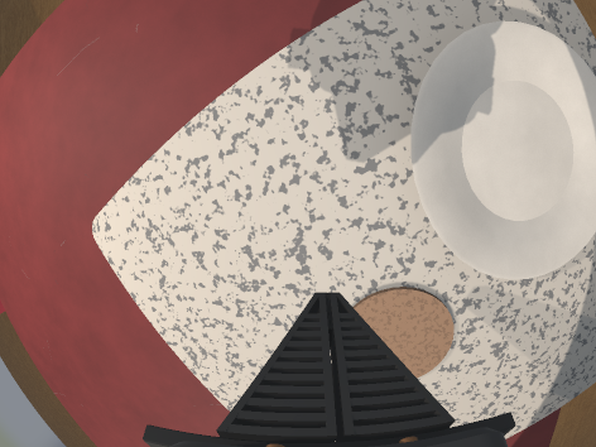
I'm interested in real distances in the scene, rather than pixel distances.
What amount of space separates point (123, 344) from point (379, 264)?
25.8 cm

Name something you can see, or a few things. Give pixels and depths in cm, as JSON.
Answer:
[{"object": "coaster", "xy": [409, 325], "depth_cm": 19.6}, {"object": "plate", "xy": [513, 149], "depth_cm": 15.5}]

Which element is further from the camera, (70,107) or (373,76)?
(70,107)

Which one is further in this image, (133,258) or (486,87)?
(133,258)

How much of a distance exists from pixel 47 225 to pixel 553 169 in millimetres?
441

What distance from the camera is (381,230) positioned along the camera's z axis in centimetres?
18.7

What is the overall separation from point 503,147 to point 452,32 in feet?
0.260

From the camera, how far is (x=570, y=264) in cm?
16.7

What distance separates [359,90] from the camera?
168mm

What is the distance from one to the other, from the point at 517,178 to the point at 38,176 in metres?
0.411

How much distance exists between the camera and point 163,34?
6.98 inches

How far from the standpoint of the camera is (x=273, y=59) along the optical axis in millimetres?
172

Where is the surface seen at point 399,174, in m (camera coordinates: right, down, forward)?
(0.062, -0.030, 0.177)

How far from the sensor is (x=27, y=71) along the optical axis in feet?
0.669

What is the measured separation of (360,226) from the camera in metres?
0.189

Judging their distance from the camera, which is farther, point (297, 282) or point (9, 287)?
point (9, 287)

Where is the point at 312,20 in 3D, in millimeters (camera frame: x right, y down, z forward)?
(8, -127, 161)

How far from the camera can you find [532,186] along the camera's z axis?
15.8cm
